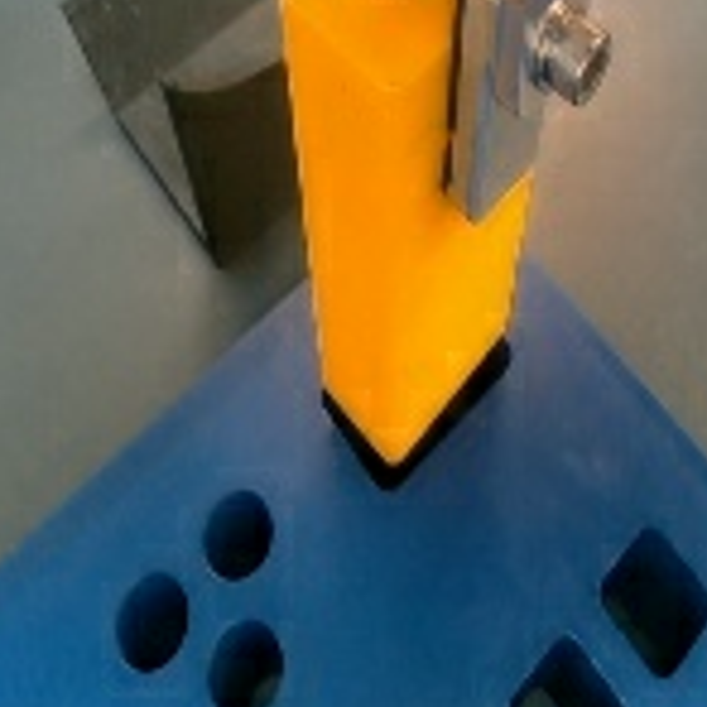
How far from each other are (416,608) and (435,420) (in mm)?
37

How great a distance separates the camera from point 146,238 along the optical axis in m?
0.303

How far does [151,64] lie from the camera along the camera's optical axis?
1.061 feet

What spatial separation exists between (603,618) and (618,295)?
0.119m

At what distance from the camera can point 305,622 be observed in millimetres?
195

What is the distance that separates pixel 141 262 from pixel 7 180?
0.232 feet

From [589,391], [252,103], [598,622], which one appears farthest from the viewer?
[252,103]

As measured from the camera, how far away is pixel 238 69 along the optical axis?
25.0 cm

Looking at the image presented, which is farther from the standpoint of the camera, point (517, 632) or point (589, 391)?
point (589, 391)

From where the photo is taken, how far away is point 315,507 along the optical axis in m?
0.206

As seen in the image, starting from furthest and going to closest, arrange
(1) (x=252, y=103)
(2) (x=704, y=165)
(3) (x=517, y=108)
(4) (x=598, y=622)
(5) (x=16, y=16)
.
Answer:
(5) (x=16, y=16)
(2) (x=704, y=165)
(1) (x=252, y=103)
(4) (x=598, y=622)
(3) (x=517, y=108)

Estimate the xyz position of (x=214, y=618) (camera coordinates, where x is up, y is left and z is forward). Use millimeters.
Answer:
(-50, 35, 197)

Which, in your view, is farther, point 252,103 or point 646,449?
point 252,103

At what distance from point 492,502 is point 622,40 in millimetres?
204

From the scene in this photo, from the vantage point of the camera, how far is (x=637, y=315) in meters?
0.277

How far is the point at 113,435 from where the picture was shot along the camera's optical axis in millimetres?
273

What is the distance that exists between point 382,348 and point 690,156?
0.202 meters

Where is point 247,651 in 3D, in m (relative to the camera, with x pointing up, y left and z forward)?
(-0.059, 0.028, 0.205)

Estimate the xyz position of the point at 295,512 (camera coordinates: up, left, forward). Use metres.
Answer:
(-0.031, 0.015, 0.206)

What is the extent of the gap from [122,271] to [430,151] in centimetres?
19.6

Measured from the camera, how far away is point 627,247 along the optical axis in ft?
0.946

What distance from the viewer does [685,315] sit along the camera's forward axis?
27.6 cm

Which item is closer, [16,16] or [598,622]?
[598,622]
